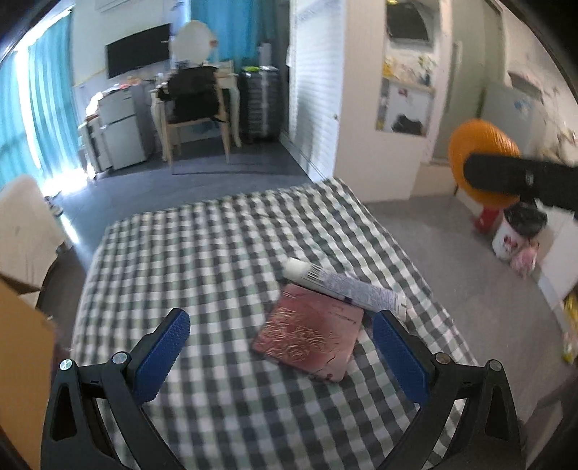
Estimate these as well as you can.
Question: farther from camera: the spot at (299, 151) or the spot at (389, 278)?
Answer: The spot at (299, 151) is the more distant one.

Question: Estimate the distance between the camera and the spot at (218, 125).
Answer: The depth is 205.4 centimetres.

Question: Checking: how far is the spot at (257, 365) from my camera right now?
Answer: I'd estimate 15.4 centimetres.

Question: hey which is further back, the spot at (213, 297) or the spot at (307, 95)
Answer: The spot at (307, 95), it's more distant.

Question: Give me the depth of the spot at (152, 290).
Answer: 20.0 centimetres.

Question: Can you measure the spot at (299, 151) to the spot at (152, 290)?
Answer: Close to 156.4 centimetres.

